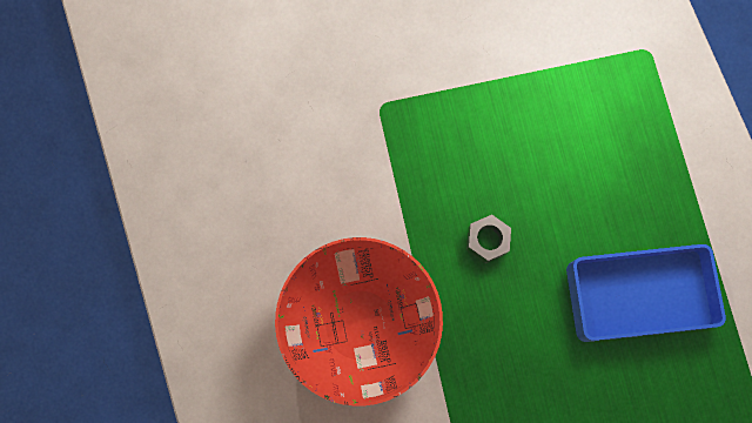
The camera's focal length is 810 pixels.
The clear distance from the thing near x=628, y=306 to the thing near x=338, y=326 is 5.2 in.
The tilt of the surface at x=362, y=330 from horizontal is 0 degrees.
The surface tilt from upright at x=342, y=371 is 50 degrees.
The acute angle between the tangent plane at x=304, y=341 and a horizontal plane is 46 degrees.
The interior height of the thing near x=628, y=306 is 1.0 in.
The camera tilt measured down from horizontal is 78 degrees.
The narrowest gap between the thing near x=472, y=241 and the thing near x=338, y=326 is 2.3 in.
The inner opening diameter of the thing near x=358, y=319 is 5.5 in.
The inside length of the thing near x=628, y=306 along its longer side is 4.9 in.
